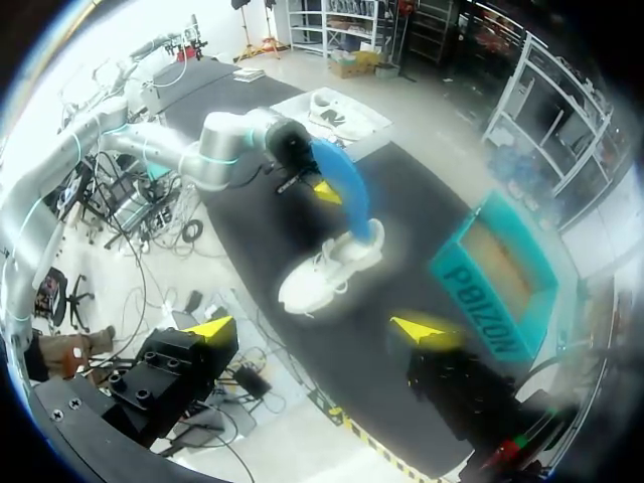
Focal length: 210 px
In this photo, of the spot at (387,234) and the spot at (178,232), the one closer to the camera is the spot at (387,234).
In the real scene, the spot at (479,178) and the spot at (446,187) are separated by 170.4 cm, point to point.
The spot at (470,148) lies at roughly 183.7 cm from the camera.
